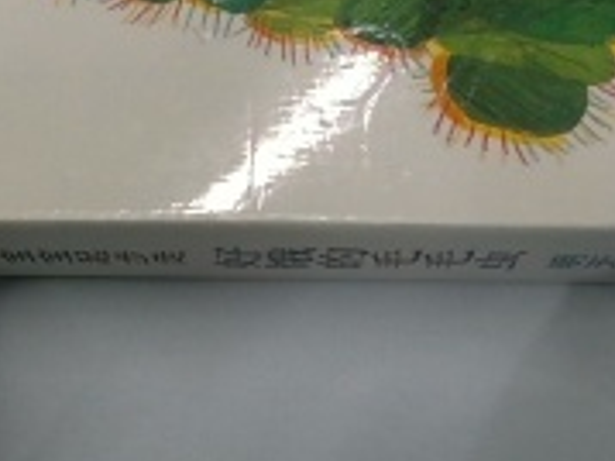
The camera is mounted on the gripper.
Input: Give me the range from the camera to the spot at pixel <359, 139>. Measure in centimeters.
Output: I'd say 9.5 centimeters.
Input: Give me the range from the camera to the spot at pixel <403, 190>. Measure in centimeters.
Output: I'd say 9.2 centimeters.
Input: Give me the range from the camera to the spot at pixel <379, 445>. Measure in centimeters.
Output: I'd say 9.5 centimeters.
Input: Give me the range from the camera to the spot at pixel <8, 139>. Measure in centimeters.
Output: I'd say 9.1 centimeters.
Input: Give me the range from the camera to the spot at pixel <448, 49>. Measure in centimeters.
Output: I'd say 10.2 centimeters.
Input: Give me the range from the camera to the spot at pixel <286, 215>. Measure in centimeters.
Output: I'd say 9.0 centimeters.
